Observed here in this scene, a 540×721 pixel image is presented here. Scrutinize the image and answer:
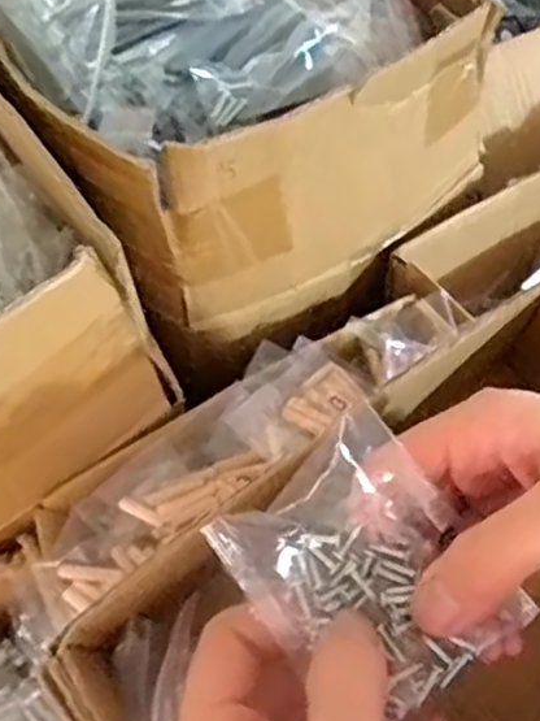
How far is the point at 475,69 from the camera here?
48.0 cm

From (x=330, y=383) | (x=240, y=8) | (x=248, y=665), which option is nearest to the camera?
(x=248, y=665)

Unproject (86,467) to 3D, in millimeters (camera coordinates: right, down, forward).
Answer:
(-93, 55, 422)

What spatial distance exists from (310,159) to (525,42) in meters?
0.296

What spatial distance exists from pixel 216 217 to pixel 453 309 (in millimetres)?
147

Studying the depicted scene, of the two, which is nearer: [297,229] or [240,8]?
[297,229]

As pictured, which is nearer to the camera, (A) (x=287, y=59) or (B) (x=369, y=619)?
(B) (x=369, y=619)

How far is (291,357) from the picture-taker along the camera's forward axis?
449mm

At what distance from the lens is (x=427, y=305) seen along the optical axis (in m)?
0.472

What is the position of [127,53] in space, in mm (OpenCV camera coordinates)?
(-81, -176, 485)

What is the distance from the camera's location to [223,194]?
408 mm

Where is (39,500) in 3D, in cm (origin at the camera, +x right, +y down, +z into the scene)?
(-11.4, 7.0, 41.5)

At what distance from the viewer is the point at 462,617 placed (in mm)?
245

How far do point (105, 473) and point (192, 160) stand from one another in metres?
0.164

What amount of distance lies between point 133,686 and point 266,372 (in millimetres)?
184

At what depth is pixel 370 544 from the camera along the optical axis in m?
0.272

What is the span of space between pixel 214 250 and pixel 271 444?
0.107m

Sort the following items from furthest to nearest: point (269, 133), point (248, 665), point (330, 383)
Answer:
point (330, 383) > point (269, 133) > point (248, 665)

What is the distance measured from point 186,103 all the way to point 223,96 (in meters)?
0.022

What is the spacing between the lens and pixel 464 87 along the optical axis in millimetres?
485

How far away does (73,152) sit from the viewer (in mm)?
412

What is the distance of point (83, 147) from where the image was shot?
403 mm

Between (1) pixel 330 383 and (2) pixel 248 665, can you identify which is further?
(1) pixel 330 383
